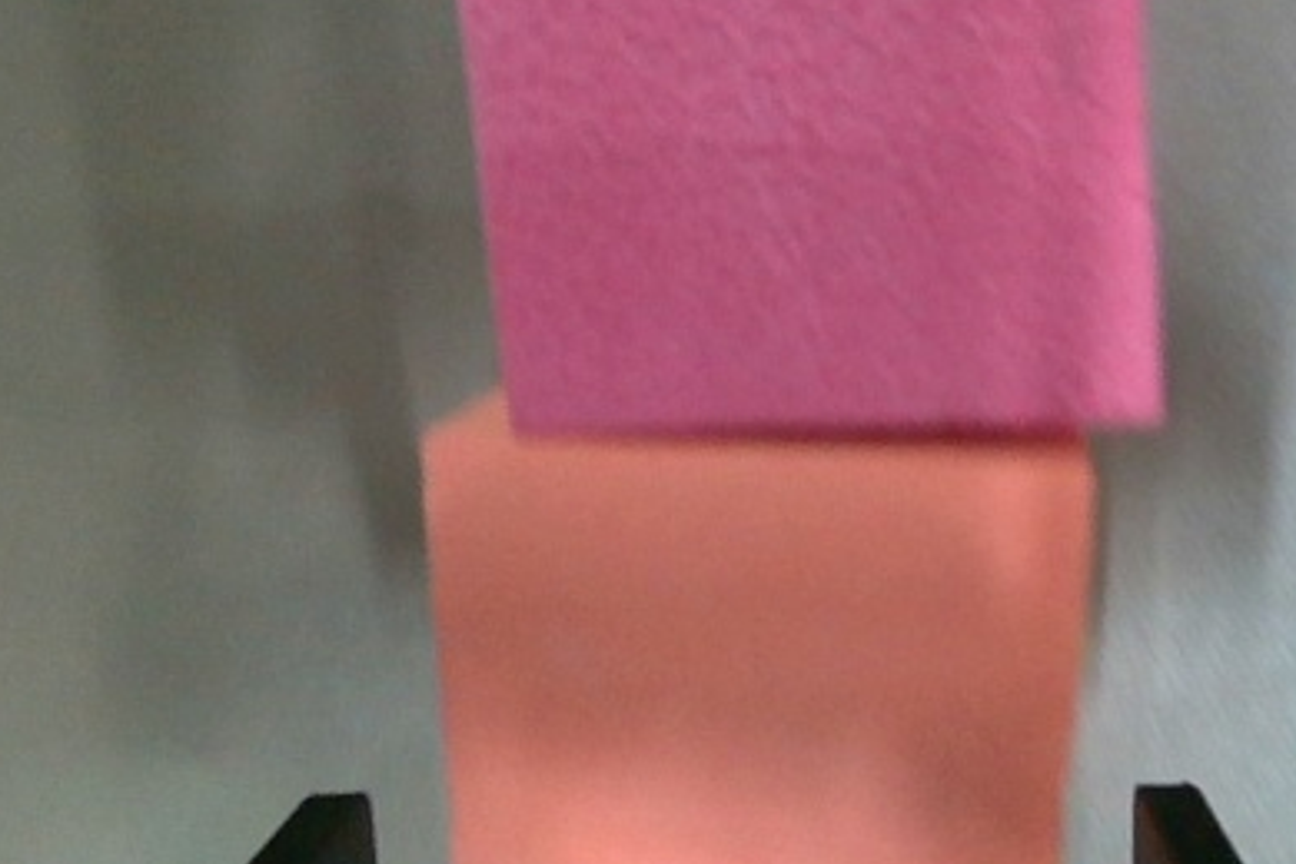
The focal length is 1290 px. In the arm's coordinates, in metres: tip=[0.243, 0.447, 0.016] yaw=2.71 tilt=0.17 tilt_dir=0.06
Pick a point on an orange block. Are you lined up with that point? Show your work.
Orange block: at (756, 729)
Spot straight below the gripper: (757, 802)
Error right in the image ≈ 0.007 m
Error up in the image ≈ 0.026 m
Image right, in the arm's axes = (cos(yaw), sin(yaw)) = (cos(2.71), sin(2.71)) = (-0.908, 0.418)
Image up, in the arm's axes = (-sin(yaw), cos(yaw)) = (-0.418, -0.908)
Move = error right × image right + error up × image up = 0.007 × (-0.908, 0.418) + 0.026 × (-0.418, -0.908) = (-0.017, -0.021) m
Target = tip + move = (0.243, 0.447) + (-0.017, -0.021) = (0.226, 0.426) m
Distance to move = √((-0.017)² + (-0.021)²) = 0.027 m
Lined up (within 0.02 m)? 0.027 ≥ 0.02, so no
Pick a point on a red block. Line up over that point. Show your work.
Red block: at (805, 68)
Spot straight below the gripper: (757, 802)
Error right in the image ≈ 0.014 m
Error up in the image ≈ 0.091 m
Image right, in the arm's axes = (cos(yaw), sin(yaw)) = (cos(2.71), sin(2.71)) = (-0.908, 0.418)
Image up, in the arm's axes = (-sin(yaw), cos(yaw)) = (-0.418, -0.908)
Move = error right × image right + error up × image up = 0.014 × (-0.908, 0.418) + 0.091 × (-0.418, -0.908) = (-0.051, -0.077) m
Target = tip + move = (0.243, 0.447) + (-0.051, -0.077) = (0.192, 0.370) m
Distance to move = √((-0.051)² + (-0.077)²) = 0.092 m
Lined up to begin with (within 0.02 m)? 0.092 ≥ 0.02, so no
